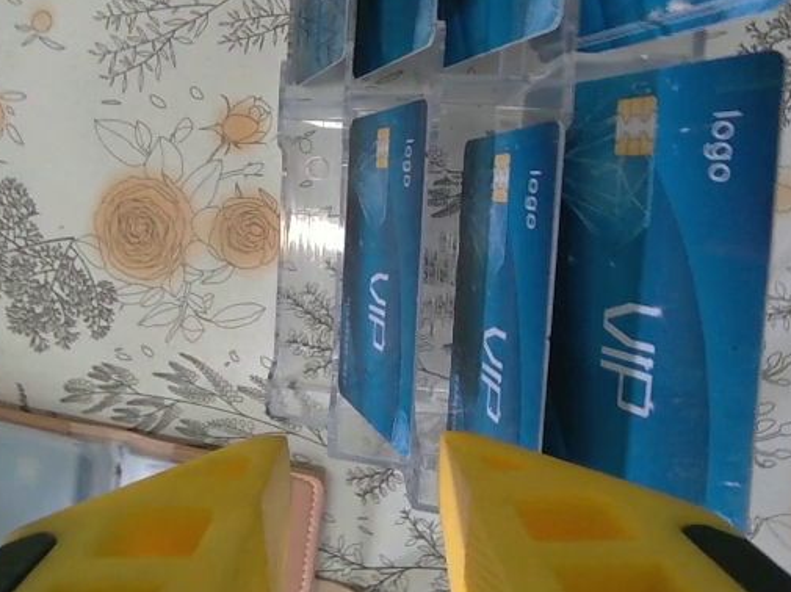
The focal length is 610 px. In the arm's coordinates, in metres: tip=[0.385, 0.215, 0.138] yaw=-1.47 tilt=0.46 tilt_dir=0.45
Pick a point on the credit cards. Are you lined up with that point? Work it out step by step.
Credit cards: at (503, 301)
Spot straight below the gripper: (400, 376)
Gap right in the picture ~ 0.024 m
Gap up in the picture ~ 0.019 m
Picture right, in the arm's axes = (cos(yaw), sin(yaw)) = (cos(-1.47), sin(-1.47)) = (0.101, -0.995)
Picture up, in the arm's axes = (-sin(yaw), cos(yaw)) = (0.995, 0.101)
Move = gap right * picture right + gap up * picture up = 0.024 * (0.101, -0.995) + 0.019 * (0.995, 0.101) = (0.021, -0.022) m
Goal = tip + move = (0.385, 0.215) + (0.021, -0.022) = (0.406, 0.193) m
Length of the move = sqrt(0.021**2 + (-0.022)**2) = 0.030 m
Lined up (within 0.02 m)? 0.030 >= 0.02, so no
